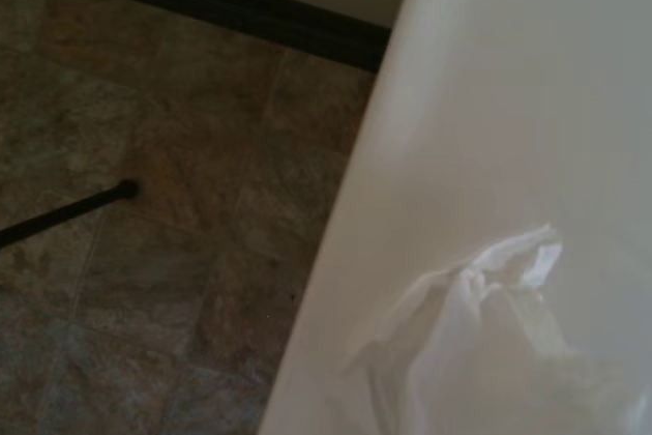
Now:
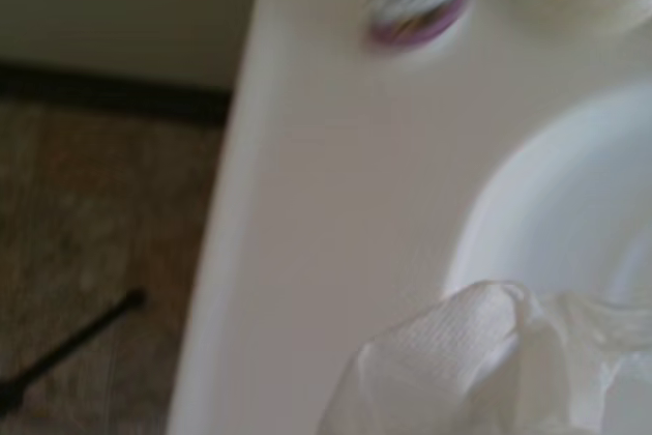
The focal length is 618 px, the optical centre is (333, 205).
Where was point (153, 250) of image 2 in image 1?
[153, 147]
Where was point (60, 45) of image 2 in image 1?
out of view
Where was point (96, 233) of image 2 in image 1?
[93, 117]
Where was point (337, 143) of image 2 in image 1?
out of view
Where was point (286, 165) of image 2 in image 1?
out of view
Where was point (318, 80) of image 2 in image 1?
out of view
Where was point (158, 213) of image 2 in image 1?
[166, 108]
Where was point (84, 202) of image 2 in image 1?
[85, 80]
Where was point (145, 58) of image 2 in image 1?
out of view
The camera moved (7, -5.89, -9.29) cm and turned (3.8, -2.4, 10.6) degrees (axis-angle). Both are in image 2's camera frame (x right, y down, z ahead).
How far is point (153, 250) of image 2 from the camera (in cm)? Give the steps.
In image 1: (153, 147)
Lens distortion: small
Without the rotation = (153, 147) rotated by (-3.8, 2.4, -10.6) degrees = (177, 220)
Parallax in y = 220 - 250 = -30 px
Pixels from centre = 220 - 205 = 15 px
Depth = (focal length * move down - pixels from centre * move ahead) / parallax = (618 * (-5.89) - 15 * (-9.29)) / (-30) = (-3640.02 - (-139.35)) / (-30) = -3500.67 / (-30) = 116.7 cm
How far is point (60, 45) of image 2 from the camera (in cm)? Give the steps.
In image 1: out of view, so can't triangulate
Depth by eye: about 106.0 cm
